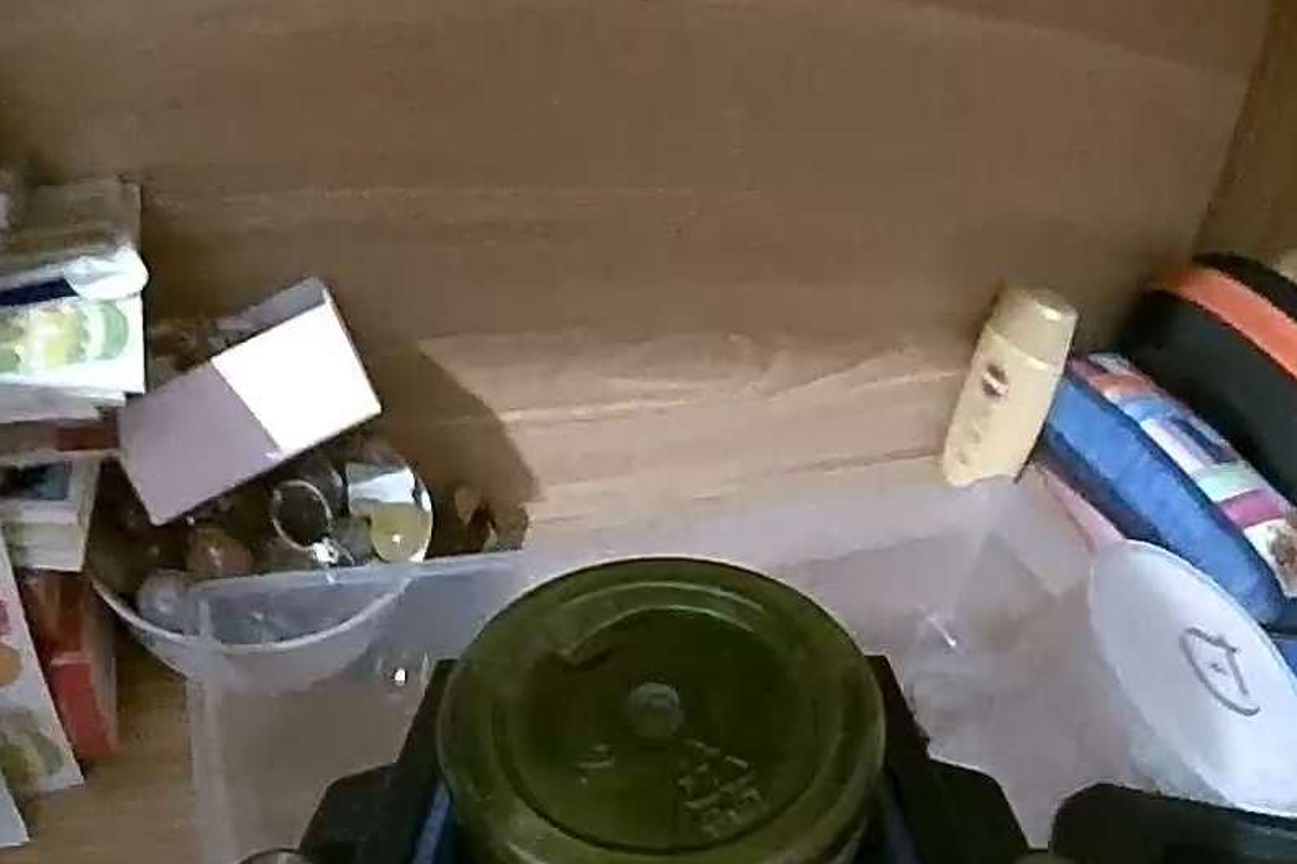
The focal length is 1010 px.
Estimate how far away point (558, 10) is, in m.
0.294
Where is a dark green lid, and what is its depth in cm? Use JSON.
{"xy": [663, 722], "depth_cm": 9.1}
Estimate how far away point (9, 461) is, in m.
0.194
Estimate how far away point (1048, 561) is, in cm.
30.7
